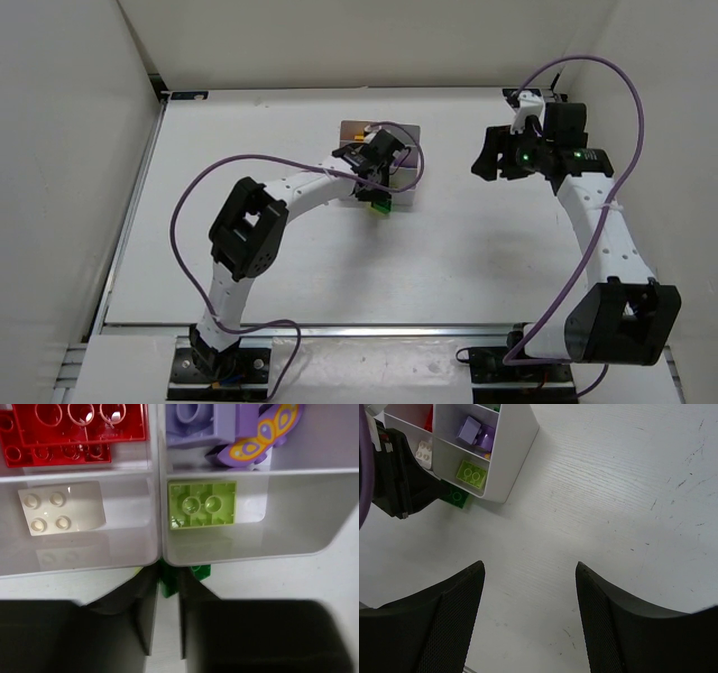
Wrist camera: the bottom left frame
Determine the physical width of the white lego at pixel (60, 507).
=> 0.032 m.
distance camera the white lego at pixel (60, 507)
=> 0.147 m.
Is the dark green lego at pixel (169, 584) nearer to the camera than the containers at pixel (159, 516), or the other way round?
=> The containers.
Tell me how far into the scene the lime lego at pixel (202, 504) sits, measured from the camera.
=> 0.156 m.
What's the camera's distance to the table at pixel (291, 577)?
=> 0.215 m.
